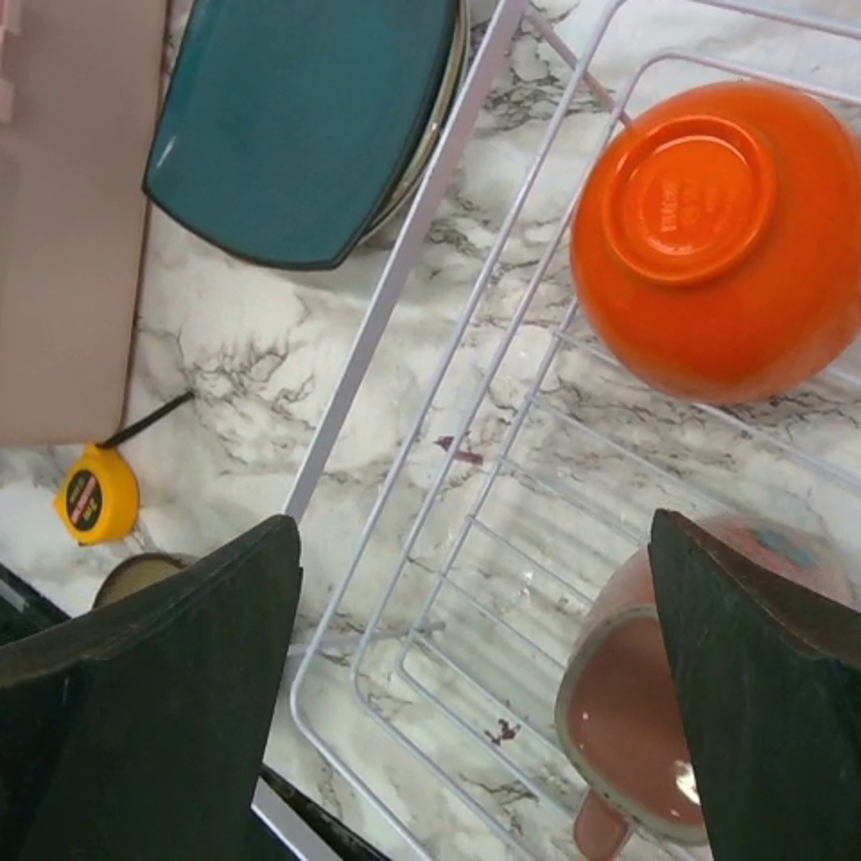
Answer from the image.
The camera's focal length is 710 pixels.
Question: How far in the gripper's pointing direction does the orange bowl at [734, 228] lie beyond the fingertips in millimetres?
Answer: About 94 millimetres.

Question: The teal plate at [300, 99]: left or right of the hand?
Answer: Left.

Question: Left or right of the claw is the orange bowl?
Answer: Right.

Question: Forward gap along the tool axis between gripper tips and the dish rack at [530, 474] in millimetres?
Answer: About 110 millimetres.

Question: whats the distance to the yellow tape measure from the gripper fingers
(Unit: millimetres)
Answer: About 389 millimetres.

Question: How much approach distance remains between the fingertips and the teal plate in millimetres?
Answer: About 279 millimetres.

